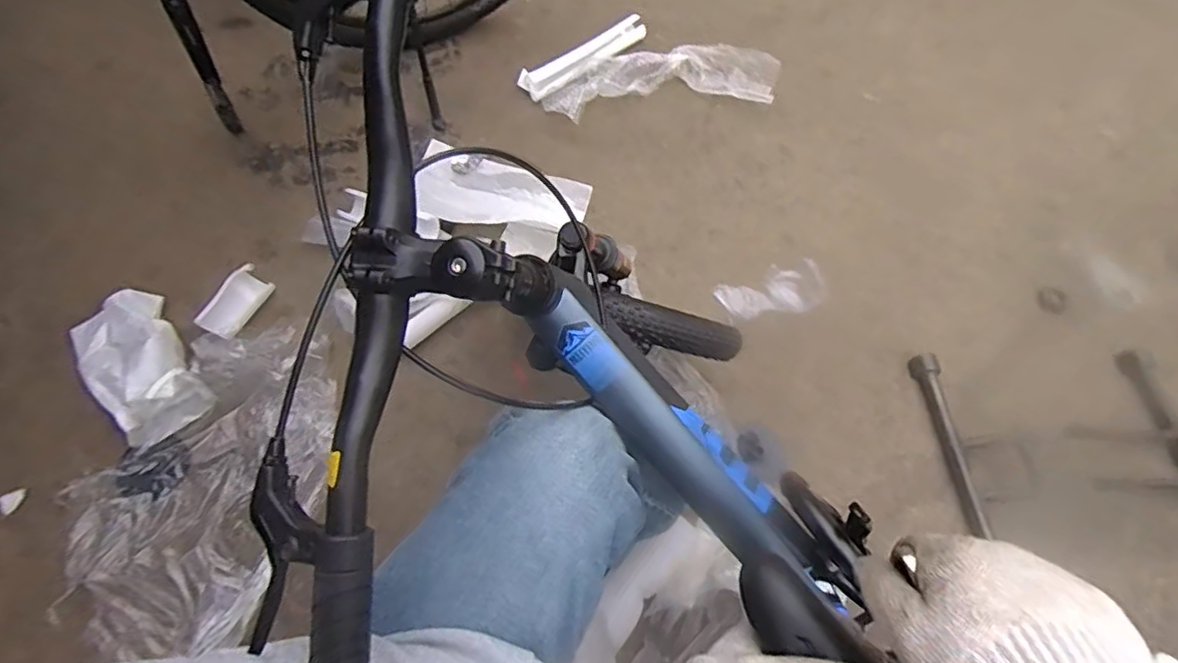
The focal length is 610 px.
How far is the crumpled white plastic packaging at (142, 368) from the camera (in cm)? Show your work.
Edge pixels: (105, 299), (175, 432)
True size ≈ 24.4 cm
Size in pixels = √((175 - 105)² + (432 - 299)²) = 150 px
Distance = focal length · true size / size in pixels = 610 · 24.4 / 150 = 99.2 cm
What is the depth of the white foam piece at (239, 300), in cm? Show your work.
Edge pixels: (254, 266), (201, 328)
True size ≈ 14.4 cm
Size in pixels = √((254 - 201)² + (328 - 266)²) = 82 px
Distance = focal length · true size / size in pixels = 610 · 14.4 / 82 = 107.1 cm
